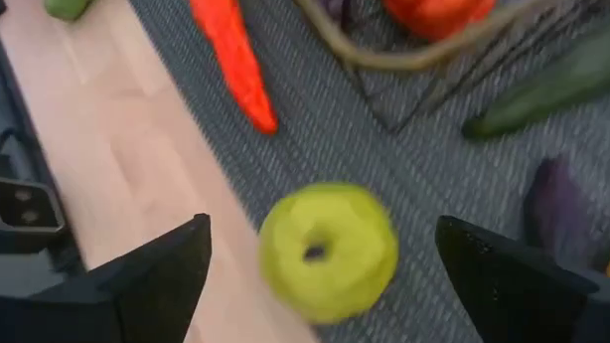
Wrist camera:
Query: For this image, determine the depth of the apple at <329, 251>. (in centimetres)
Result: 14.4 centimetres
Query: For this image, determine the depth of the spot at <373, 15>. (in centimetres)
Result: 23.9 centimetres
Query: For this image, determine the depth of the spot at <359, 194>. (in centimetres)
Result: 15.3 centimetres
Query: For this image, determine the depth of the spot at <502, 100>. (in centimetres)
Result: 19.3 centimetres
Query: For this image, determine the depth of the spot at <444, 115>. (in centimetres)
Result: 21.3 centimetres
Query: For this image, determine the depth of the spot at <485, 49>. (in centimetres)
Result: 21.9 centimetres
